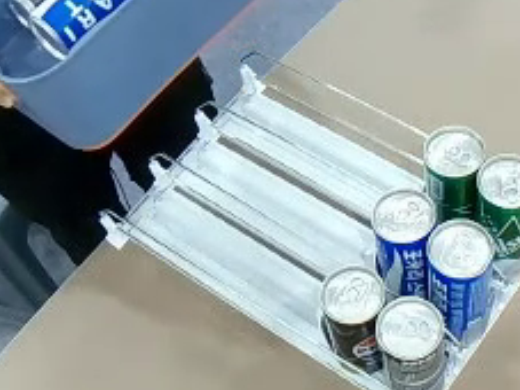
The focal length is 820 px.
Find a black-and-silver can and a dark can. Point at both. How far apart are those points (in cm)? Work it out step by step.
Black-and-silver can: pixel (408, 331), depth ≈ 62.2 cm
Dark can: pixel (351, 297), depth ≈ 64.1 cm
Difference across the image ≈ 5.0 cm
Depth difference = 64.1 - 62.2 = 1.9 cm
Straight-line distance = sqrt(difference across the image^2 + depth difference^2) = sqrt(5.0^2 + 1.9^2) = 5.3 cm
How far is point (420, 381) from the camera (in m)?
0.665
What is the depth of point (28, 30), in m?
0.643
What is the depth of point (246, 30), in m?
2.199
